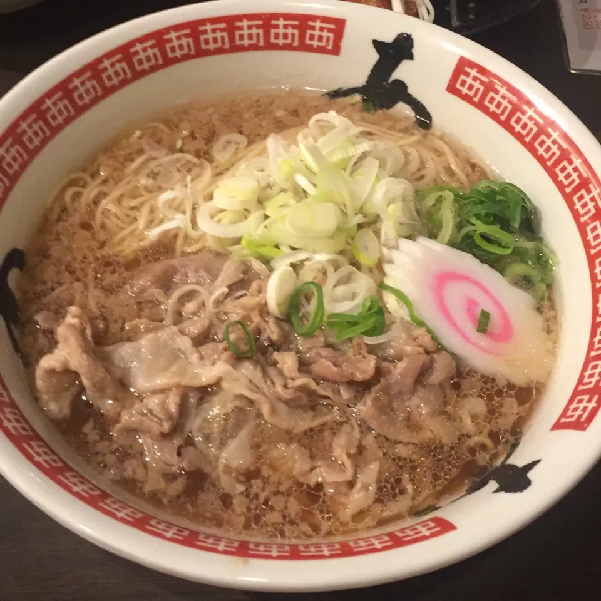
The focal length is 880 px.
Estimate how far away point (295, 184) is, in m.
0.305
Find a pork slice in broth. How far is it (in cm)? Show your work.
Position in the image: (177, 274)
Endpoints: (127, 287), (225, 261)
Apparent span = √((225 − 127)² + (287 − 261)²) = 101 px
Real span ≈ 3.4 cm
Depth = focal length × real span ÷ apparent span = 880 × 3.4 ÷ 101 = 29.6 cm
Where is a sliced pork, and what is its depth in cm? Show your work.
Position in the image: (74, 370)
Endpoints: (68, 416), (69, 307)
Apparent span = √((69 − 68)² + (416 − 307)²) = 109 px
Real span ≈ 3.3 cm
Depth = focal length × real span ÷ apparent span = 880 × 3.3 ÷ 109 = 26.6 cm
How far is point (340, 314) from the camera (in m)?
0.284
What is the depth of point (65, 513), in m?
0.228
